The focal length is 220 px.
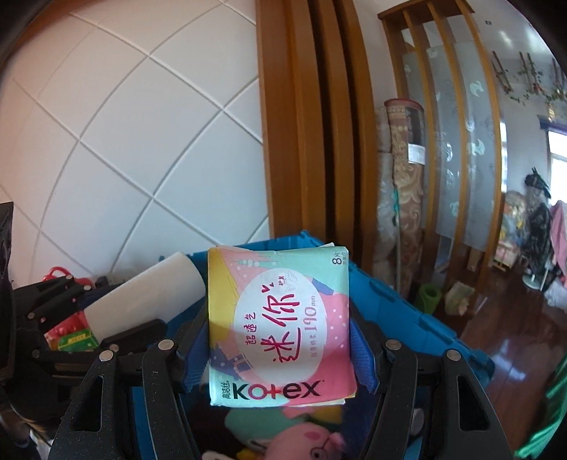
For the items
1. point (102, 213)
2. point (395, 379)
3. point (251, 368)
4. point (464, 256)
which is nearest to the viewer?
point (395, 379)

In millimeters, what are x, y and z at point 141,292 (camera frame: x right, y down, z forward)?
(-102, 43, 130)

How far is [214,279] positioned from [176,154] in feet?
2.495

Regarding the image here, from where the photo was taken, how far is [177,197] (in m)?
0.742

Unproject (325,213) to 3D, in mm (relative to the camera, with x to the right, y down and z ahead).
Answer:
(161, -62, 832)

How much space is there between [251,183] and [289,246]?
1.146ft

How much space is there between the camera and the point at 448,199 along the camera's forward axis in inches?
38.53

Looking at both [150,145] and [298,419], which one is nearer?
[298,419]

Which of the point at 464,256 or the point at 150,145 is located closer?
the point at 150,145

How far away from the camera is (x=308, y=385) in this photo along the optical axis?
3.31 inches

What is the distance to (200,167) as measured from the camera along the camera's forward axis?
0.749 m

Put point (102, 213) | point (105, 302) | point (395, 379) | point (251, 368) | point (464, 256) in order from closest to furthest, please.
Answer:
point (395, 379)
point (251, 368)
point (105, 302)
point (102, 213)
point (464, 256)

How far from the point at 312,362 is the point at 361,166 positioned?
895mm

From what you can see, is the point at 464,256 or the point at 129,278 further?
the point at 464,256

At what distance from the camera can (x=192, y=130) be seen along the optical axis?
2.300 feet

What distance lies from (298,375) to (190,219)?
2.589ft

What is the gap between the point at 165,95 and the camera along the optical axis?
61.8 centimetres

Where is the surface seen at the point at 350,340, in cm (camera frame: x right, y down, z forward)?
(3.3, 5.3, 9.3)

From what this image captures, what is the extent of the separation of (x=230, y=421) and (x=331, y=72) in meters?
1.034

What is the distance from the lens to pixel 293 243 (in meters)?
0.616

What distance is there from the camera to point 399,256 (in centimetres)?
101.3

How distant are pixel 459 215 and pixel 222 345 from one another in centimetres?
127.3

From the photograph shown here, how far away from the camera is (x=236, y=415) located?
0.699ft
